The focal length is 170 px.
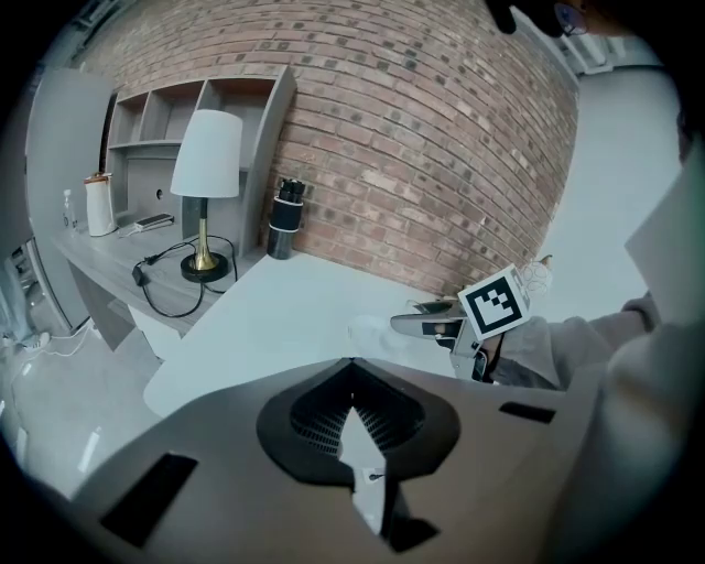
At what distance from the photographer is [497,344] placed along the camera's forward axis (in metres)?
0.170

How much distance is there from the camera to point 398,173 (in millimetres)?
500

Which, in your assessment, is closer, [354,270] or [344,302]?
[344,302]

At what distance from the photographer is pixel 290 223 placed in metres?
0.464

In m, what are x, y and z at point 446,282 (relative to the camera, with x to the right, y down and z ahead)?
(0.450, 0.008, 0.720)

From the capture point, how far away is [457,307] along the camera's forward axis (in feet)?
0.714

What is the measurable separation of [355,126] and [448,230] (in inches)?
20.23

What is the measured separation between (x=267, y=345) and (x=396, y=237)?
55.0 centimetres

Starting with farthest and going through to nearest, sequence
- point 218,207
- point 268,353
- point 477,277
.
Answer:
point 477,277 → point 218,207 → point 268,353

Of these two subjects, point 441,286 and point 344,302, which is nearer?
point 344,302

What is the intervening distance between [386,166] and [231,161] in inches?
17.80

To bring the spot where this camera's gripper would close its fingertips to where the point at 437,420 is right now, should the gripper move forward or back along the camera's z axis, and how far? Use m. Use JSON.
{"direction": "back", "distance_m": 0.070}

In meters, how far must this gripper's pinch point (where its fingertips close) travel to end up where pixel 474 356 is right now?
0.181

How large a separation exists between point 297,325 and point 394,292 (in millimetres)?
405

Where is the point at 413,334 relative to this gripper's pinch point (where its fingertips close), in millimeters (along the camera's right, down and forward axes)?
(87, 28, 127)

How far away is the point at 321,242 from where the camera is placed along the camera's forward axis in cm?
61.5

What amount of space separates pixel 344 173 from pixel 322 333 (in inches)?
19.57

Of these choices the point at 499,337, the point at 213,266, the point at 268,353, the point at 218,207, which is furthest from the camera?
the point at 218,207

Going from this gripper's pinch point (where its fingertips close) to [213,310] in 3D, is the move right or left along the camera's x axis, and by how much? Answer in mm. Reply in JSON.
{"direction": "left", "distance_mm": 279}

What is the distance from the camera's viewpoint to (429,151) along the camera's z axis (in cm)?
45.8

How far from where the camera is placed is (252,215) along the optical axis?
47.1 cm

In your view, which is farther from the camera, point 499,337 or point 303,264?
point 303,264

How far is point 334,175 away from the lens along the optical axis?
19.71 inches

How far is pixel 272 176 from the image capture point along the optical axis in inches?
19.27

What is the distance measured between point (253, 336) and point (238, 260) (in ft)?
1.045

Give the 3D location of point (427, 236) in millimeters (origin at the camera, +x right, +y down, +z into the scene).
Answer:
(304, -177, 612)

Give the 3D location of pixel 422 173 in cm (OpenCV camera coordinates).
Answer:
(25.0, -37.7, 49.8)
